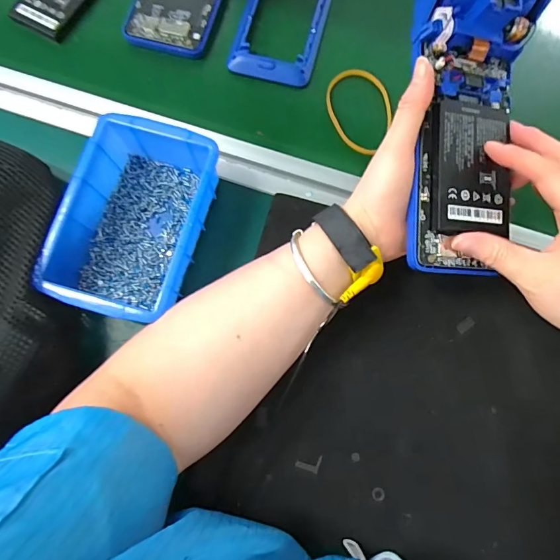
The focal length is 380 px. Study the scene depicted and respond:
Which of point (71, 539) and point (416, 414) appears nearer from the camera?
point (71, 539)

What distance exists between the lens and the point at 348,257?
10.36 inches

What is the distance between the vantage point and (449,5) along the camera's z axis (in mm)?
256

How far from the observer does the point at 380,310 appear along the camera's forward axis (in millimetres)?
312

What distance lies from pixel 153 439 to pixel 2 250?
0.178m

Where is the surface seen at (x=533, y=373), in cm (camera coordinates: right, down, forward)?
(19.6, 7.2, 29.5)

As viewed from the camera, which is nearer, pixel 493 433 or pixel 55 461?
pixel 55 461

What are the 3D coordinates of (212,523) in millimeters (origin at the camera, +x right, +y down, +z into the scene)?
(-36, 129, 203)

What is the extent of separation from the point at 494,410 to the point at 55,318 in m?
0.346

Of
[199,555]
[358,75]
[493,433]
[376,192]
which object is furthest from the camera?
[358,75]

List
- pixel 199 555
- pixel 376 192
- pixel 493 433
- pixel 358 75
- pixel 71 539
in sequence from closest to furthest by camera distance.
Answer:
1. pixel 71 539
2. pixel 199 555
3. pixel 376 192
4. pixel 493 433
5. pixel 358 75

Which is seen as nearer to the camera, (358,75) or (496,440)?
(496,440)

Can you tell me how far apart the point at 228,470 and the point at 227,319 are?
11.9 cm

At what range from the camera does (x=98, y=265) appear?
0.320 m

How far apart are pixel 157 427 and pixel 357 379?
15.5cm

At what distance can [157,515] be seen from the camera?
21.8 cm

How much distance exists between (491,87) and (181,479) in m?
0.362

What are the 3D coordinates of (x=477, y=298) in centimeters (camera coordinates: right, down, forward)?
(15.9, 1.5, 30.8)

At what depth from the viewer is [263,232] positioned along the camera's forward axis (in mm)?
330

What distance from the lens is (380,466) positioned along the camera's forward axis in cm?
29.0

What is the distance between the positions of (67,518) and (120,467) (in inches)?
1.37

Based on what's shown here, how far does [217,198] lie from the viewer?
33.9cm

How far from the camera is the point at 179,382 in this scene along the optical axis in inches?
9.29
